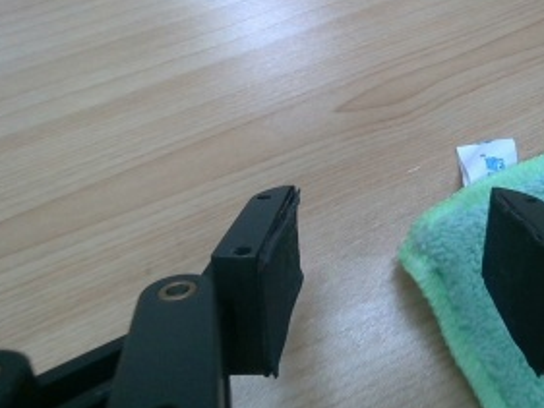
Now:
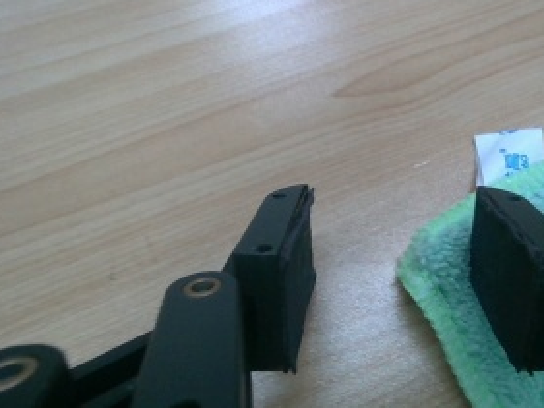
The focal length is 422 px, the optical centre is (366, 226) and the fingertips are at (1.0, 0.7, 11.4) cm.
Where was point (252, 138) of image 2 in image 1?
[265, 150]
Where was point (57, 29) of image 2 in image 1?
[90, 59]
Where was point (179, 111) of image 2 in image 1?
[200, 128]
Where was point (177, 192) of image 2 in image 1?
[201, 198]
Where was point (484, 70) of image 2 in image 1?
[468, 85]
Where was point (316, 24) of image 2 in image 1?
[318, 48]
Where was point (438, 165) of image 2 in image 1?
[428, 170]
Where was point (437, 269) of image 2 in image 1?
[435, 254]
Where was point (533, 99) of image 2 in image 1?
[512, 110]
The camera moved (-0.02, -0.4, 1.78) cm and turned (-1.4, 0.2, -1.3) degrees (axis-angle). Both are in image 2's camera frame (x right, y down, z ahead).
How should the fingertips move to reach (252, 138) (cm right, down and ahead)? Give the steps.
Same point in image 1: (265, 150)
Lens distortion: small
Corrected for the turn = (265, 150) rotated by (1.4, -0.2, 1.3) degrees = (265, 137)
Disparity in x = 265 − 252 = 13 px
Pixels from centre = 265 − 366 = -101 px
Depth = (focal length × move right − pixels from centre × move ahead) ÷ disparity = (422 × (-0.02) − (-101) × 1.78) ÷ 13 = (-8.44 − (-179.78)) ÷ 13 = 171.34 ÷ 13 = 13.2 cm
Right of the camera = (x − centre x) × depth ÷ focal length = (252 − 366) × 13.2 ÷ 422 = -3.6 cm
Down from the camera = (y − centre y) × depth ÷ focal length = (138 − 226) × 13.2 ÷ 422 = -2.8 cm
From the fingertips = (right, down, depth) − fingertips = (-3.6, -2.8, 13.2) − (1.0, 0.7, 11.4) = (-4.6, -3.5, 1.8) cm
Between the fingers? no
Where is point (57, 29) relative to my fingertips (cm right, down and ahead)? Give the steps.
Same point in image 1: (90, 59)
Lens distortion: small
Corrected for the turn = (90, 59) rotated by (1.4, -0.2, 1.3) degrees = (89, 40)
Disparity in x = 89 − 57 = 32 px
Pixels from centre = 89 − 366 = -277 px
Depth = (focal length × move right − pixels from centre × move ahead) ÷ disparity = (422 × (-0.02) − (-277) × 1.78) ÷ 32 = (-8.44 − (-493.06)) ÷ 32 = 484.62 ÷ 32 = 15.1 cm
Right of the camera ≈ -11.2 cm
Down from the camera ≈ -7.2 cm
From the fingertips = (right, down, depth) − fingertips = (-11.2, -7.2, 15.1) − (1.0, 0.7, 11.4) = (-12.2, -7.9, 3.7) cm
Between the fingers? no
